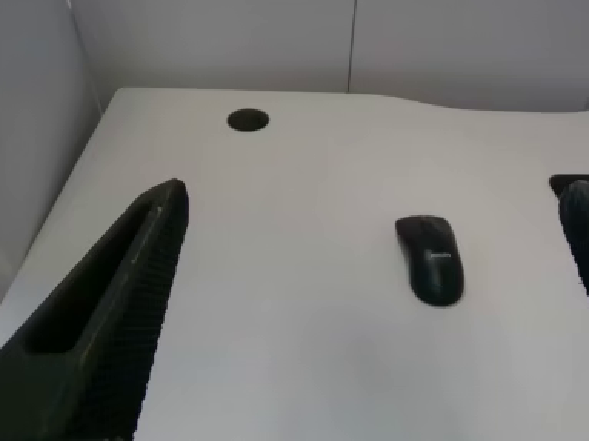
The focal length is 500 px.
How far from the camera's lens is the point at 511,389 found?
41.4 centimetres

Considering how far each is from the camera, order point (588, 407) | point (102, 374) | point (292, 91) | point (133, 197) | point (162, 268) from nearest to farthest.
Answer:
point (102, 374)
point (162, 268)
point (588, 407)
point (133, 197)
point (292, 91)

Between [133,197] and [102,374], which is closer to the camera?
[102,374]

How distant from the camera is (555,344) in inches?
17.55

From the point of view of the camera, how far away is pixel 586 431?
15.28 inches

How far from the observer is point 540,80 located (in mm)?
758

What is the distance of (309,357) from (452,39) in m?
0.535

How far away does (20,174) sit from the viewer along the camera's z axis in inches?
20.82

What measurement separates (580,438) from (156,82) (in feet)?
2.377

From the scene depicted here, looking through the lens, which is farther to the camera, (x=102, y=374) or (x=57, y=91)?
(x=57, y=91)

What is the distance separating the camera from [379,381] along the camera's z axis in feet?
1.385

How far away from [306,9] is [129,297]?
697 mm

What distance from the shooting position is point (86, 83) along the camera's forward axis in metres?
0.756

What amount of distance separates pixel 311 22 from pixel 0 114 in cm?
42.4

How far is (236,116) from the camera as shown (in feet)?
2.352

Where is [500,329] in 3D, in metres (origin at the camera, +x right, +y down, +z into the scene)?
(0.197, 0.104, 0.459)

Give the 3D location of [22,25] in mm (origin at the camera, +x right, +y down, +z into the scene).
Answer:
(-294, -212, 559)

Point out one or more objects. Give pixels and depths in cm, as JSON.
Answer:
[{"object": "mouse", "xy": [432, 260], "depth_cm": 47.8}]
